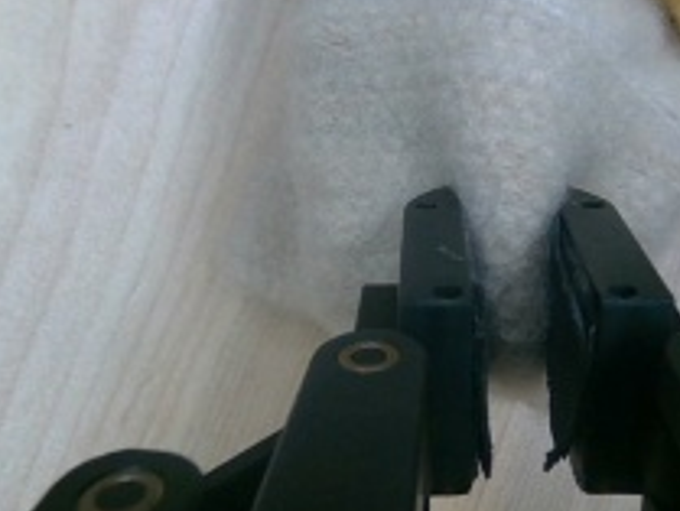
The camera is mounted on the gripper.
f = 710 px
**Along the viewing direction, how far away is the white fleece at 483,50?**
~0.095 m

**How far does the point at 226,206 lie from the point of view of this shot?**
~0.158 m

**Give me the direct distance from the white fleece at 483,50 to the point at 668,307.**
~0.043 m

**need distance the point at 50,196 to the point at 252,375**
~0.057 m

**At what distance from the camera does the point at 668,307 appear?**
~0.075 m

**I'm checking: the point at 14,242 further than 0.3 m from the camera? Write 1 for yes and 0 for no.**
0

